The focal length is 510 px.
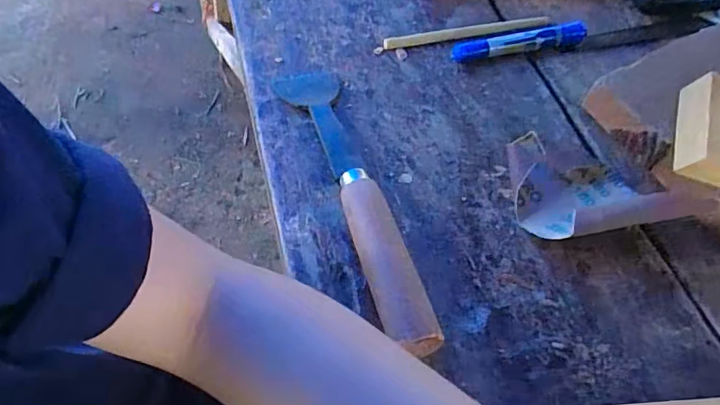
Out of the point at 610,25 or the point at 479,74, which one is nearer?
the point at 479,74

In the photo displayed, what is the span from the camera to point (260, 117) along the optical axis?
42.2 centimetres

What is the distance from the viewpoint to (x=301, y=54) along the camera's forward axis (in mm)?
473

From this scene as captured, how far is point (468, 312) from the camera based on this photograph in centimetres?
33.8

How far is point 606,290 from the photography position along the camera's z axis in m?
0.35

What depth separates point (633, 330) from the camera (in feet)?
1.11

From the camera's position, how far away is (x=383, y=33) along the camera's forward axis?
0.49m

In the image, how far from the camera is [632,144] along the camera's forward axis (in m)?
0.41

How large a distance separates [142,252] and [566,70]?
1.382ft

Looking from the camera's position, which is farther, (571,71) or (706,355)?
(571,71)

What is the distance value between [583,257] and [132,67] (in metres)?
1.47

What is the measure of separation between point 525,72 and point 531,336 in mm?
255

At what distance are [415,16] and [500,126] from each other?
0.16 meters

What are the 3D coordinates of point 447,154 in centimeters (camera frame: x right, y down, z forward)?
(7.1, -3.9, 41.3)

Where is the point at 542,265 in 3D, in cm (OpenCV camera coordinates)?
(12.9, 4.4, 36.1)

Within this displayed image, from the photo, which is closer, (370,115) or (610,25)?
(370,115)

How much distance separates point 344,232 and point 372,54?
0.20 metres

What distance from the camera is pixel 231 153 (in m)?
1.31

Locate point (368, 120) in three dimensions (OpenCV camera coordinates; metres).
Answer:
(0.007, -0.069, 0.427)

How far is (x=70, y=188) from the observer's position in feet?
0.64

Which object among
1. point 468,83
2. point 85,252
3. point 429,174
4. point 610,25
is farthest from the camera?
point 610,25

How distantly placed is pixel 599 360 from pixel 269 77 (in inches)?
13.26

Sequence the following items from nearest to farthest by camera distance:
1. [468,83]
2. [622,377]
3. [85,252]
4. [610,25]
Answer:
[85,252]
[622,377]
[468,83]
[610,25]
